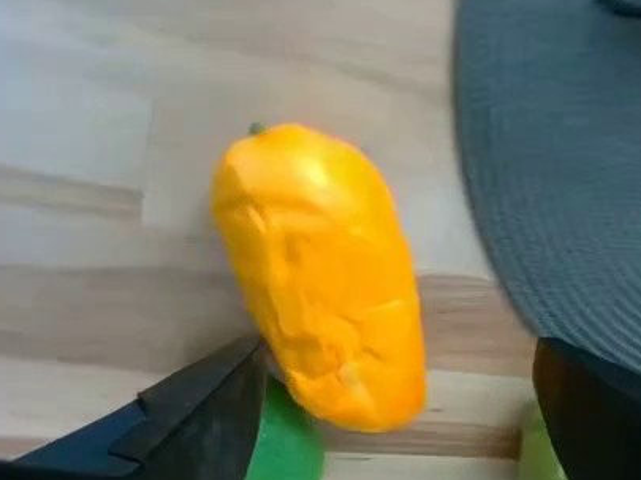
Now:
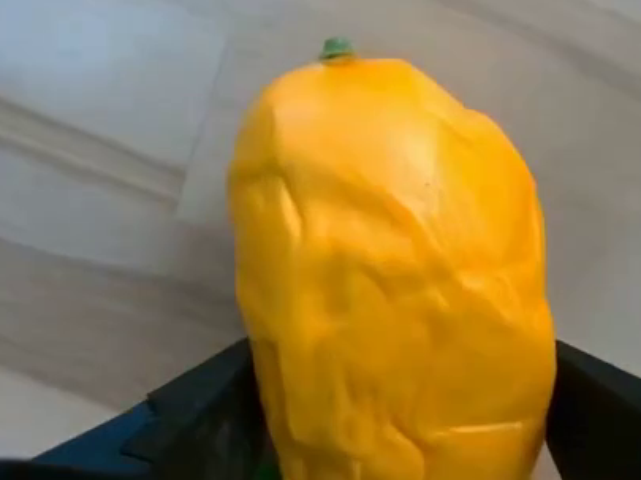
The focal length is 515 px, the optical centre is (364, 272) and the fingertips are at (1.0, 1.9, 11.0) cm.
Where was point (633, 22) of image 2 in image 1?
[398, 50]
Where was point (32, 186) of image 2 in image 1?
[28, 223]
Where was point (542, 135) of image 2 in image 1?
[360, 125]
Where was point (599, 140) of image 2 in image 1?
[396, 123]
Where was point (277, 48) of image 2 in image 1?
[187, 105]
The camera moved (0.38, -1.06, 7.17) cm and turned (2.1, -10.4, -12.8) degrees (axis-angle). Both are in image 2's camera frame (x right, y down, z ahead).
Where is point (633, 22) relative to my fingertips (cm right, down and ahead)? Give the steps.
In image 1: (398, 50)
Lens distortion: small
Corrected for the turn = (398, 50) rotated by (-2.1, 10.4, 12.8) degrees = (540, 88)
Parallax in x = 540 − 633 = -93 px
Pixels from centre = 540 − 364 = 176 px
Depth = (focal length × move right − pixels from centre × move ahead) / parallax = (515 × 0.38 − 176 × 7.17) / (-93) = (195.7 − 1261.92) / (-93) = -1066.22 / (-93) = 11.5 cm
Right of the camera ≈ 6.2 cm
Down from the camera ≈ -5.6 cm
Offset = (right, down, depth) − fingertips = (6.2, -5.6, 11.5) − (1.0, 1.9, 11.0) = (5.2, -7.5, 0.5) cm
Between the fingers? no
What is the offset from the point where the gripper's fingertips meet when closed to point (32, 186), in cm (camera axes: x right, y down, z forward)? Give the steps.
In image 1: (28, 223)
Lens distortion: small
Corrected for the turn = (28, 223) rotated by (-2.1, 10.4, 12.8) degrees = (164, 189)
Parallax in x = 164 − 32 = 132 px
Pixels from centre = 164 − 364 = -200 px
Depth = (focal length × move right − pixels from centre × move ahead) / parallax = (515 × 0.38 − (-200) × 7.17) / 132 = (195.7 − (-1434)) / 132 = 1629.7 / 132 = 12.3 cm
Right of the camera = (x − centre x) × depth / focal length = (32 − 364) × 12.3 / 515 = -7.9 cm
Down from the camera = (y − centre y) × depth / focal length = (186 − 272) × 12.3 / 515 = -2.1 cm
Offset = (right, down, depth) − fingertips = (-7.9, -2.1, 12.3) − (1.0, 1.9, 11.0) = (-8.9, -4.0, 1.3) cm
Between the fingers? no
